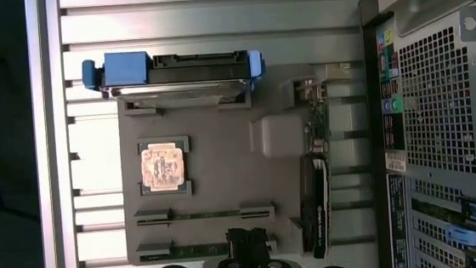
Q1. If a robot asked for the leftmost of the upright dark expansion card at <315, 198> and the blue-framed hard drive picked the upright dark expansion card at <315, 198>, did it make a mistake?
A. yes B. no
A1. A

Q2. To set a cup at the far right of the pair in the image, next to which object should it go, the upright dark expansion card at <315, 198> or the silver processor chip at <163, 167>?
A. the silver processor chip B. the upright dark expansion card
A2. B

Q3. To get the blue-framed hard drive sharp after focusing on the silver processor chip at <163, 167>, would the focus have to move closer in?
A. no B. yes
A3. B

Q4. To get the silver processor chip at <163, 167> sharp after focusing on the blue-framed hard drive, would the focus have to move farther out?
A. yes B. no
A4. A

